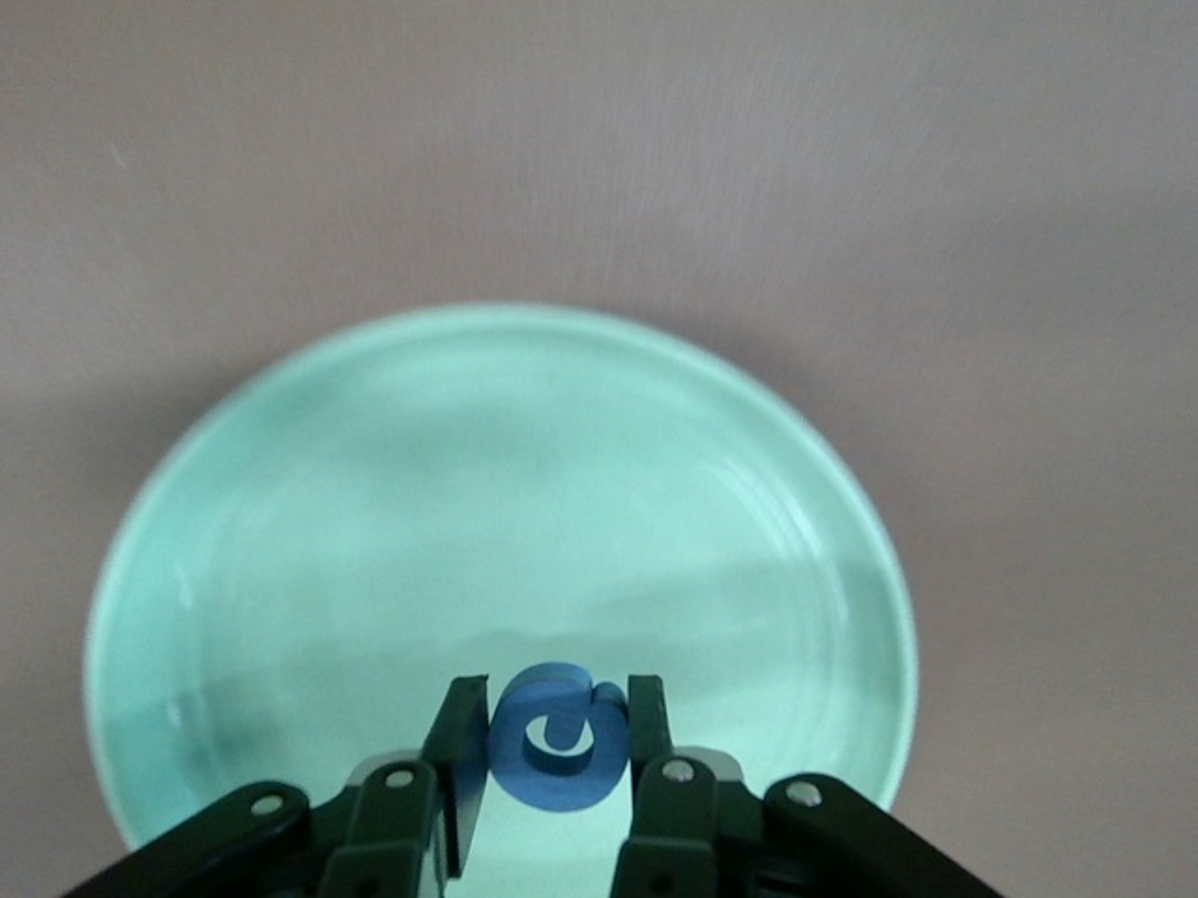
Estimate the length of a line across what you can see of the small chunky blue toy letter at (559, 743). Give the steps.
Real size ≈ 3.0 cm
Edge pixels: (544, 810), (577, 666)
Size in the image = sqrt((577 - 544)^2 + (810 - 666)^2) = 148 px
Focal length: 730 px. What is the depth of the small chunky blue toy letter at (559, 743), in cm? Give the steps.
Distance = focal length * real size / size in the image = 730 * 3.0 / 148 = 14.8 cm
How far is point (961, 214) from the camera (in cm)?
17.9
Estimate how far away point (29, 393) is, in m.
0.177
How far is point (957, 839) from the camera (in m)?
0.218
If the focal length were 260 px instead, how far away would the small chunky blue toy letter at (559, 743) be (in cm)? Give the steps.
Distance = focal length * real size / size in the image = 260 * 3.0 / 148 = 5.3 cm
